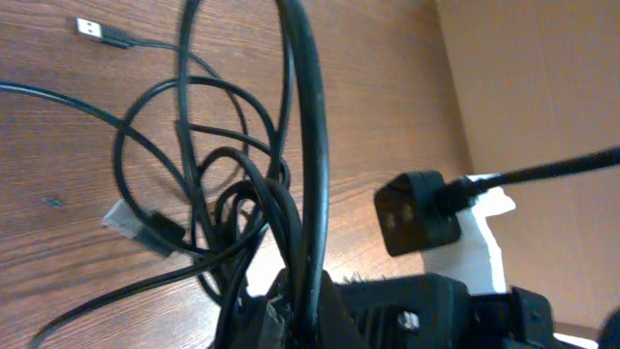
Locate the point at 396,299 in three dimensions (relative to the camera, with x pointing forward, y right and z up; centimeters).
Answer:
(12.4, 3.4, -4.9)

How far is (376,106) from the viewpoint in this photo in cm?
48.7

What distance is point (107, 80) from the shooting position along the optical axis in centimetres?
22.1

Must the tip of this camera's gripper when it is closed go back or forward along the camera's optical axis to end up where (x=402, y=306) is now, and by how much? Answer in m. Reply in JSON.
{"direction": "forward", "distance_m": 0.027}

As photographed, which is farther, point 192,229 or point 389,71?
point 389,71

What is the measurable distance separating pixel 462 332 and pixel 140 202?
0.21 m

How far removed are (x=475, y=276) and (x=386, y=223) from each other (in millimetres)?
55

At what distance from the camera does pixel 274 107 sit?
332 mm

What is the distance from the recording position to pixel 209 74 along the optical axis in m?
0.28

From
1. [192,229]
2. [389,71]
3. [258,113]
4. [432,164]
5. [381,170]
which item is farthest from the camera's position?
[432,164]

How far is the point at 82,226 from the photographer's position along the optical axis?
0.20m

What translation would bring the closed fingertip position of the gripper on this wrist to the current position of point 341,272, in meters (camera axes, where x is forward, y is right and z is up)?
(0.273, 0.037, -0.080)

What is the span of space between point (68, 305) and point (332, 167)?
27.8cm

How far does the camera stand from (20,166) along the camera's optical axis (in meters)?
0.18

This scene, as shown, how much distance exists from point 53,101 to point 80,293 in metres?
0.12

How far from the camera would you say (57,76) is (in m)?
0.20

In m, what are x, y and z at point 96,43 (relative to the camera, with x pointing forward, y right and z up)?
(0.220, -0.151, 0.093)

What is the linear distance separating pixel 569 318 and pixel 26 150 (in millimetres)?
979

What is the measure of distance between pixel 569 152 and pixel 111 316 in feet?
2.69

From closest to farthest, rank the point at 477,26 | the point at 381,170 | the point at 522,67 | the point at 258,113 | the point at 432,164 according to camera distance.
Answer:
the point at 258,113
the point at 381,170
the point at 432,164
the point at 522,67
the point at 477,26

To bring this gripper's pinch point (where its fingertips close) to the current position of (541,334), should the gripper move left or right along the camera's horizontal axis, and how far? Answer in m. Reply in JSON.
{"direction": "right", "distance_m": 0.082}

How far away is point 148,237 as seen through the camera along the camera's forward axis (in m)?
0.22

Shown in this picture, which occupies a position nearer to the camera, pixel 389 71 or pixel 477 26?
pixel 389 71

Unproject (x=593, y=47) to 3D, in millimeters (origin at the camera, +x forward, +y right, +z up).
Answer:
(605, 548, 249)

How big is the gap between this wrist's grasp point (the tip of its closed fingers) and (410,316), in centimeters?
5.3

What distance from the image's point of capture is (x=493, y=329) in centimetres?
12.0
